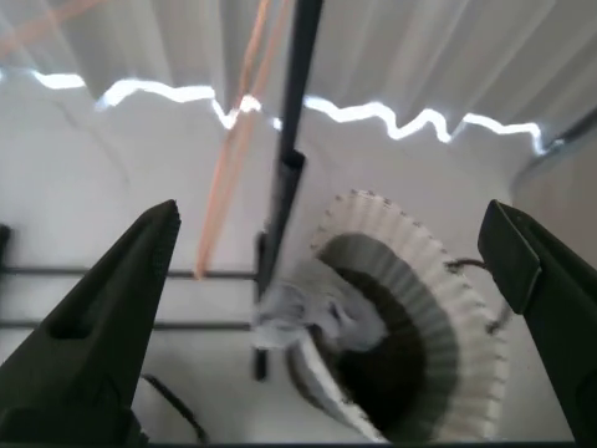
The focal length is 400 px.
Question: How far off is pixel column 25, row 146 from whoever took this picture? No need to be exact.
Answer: 1.2 m

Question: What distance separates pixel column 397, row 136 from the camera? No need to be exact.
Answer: 1.4 m

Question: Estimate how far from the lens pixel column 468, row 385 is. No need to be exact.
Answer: 0.8 m

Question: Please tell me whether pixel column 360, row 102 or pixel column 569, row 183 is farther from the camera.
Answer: pixel column 360, row 102

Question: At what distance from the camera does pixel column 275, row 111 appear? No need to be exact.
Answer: 1.4 m

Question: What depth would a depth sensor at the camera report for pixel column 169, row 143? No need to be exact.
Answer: 1.3 m

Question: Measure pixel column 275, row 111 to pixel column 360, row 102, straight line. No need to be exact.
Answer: 0.3 m

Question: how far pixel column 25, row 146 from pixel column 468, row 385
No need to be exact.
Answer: 1.4 m

